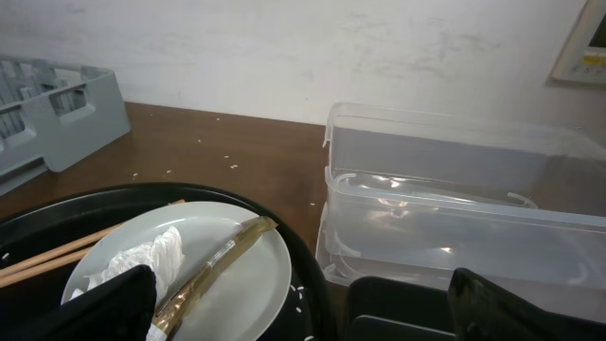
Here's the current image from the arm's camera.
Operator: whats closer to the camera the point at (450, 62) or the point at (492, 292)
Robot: the point at (492, 292)
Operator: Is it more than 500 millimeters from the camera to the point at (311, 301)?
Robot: no
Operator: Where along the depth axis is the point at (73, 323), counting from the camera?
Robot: 62 millimeters
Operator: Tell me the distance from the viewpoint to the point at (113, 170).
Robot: 438 millimeters
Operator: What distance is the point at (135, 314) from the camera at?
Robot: 84 millimeters
